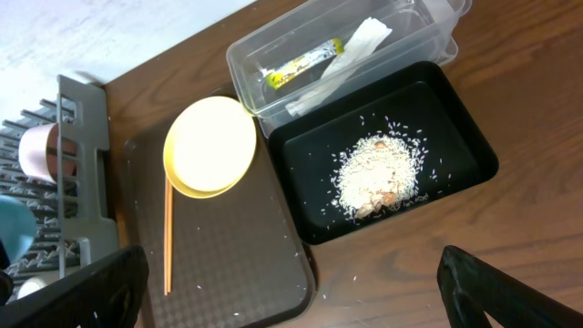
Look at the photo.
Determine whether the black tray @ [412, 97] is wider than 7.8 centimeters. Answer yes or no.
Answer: yes
